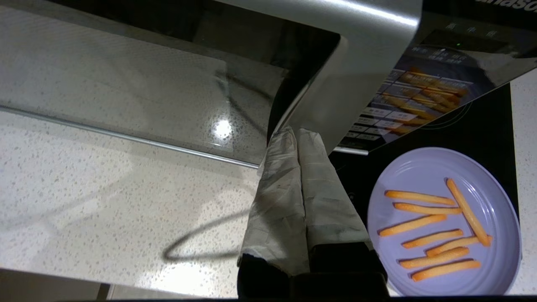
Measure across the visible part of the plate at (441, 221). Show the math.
Actual size ≈ 19.0 cm
Edges: (368, 223), (517, 220)
Size in the image = √((517 − 368)² + (223 − 220)²) = 149 px
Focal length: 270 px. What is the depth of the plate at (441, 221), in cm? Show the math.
Depth = focal length × actual size ÷ size in the image = 270 × 19.0 ÷ 149 = 34.4 cm
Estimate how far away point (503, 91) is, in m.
0.42
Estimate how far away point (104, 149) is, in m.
0.35
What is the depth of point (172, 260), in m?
0.33
